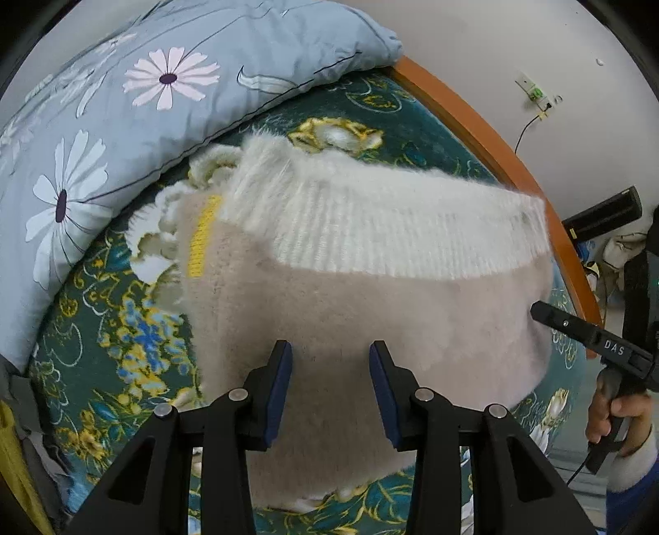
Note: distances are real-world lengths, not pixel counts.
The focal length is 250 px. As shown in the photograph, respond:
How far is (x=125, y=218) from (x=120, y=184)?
0.047 metres

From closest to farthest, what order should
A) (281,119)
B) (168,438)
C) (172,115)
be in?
(168,438) → (172,115) → (281,119)

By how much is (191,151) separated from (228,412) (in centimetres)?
26.9

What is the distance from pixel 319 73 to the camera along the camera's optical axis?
24.8 cm

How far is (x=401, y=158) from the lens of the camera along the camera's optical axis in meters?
0.283

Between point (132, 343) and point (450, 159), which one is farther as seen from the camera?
point (450, 159)

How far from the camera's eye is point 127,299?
19.7cm

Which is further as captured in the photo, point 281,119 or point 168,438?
point 281,119

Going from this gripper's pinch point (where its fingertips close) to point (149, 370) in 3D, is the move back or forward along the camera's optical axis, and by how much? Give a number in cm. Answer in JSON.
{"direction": "forward", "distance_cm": 5.8}

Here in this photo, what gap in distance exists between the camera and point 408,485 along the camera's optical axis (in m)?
0.200

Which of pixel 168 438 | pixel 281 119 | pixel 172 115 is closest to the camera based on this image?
pixel 168 438

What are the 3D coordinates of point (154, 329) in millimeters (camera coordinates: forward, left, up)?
(198, 167, -47)

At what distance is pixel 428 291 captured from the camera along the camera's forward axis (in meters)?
0.136

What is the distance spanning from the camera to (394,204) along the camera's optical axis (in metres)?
0.151

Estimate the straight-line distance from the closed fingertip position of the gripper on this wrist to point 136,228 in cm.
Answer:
23.8

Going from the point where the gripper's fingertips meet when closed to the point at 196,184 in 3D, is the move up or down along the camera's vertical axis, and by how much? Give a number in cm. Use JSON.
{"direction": "up", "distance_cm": 13.7}

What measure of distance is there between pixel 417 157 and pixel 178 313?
1.092ft

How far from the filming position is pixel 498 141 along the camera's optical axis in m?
0.355

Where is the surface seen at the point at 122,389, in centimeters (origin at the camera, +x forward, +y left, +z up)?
(17.6, 21.0, -11.2)

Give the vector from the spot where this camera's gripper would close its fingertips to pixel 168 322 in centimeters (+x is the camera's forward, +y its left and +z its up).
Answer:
(7.2, 15.0, -0.5)

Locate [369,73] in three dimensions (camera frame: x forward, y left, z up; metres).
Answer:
(0.321, -0.072, 0.356)

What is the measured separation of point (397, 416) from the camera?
0.222ft

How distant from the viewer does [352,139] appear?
0.275 m

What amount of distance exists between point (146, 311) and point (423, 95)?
0.507m

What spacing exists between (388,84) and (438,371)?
1.418ft

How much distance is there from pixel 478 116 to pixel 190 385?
630mm

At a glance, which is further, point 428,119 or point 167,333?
point 428,119
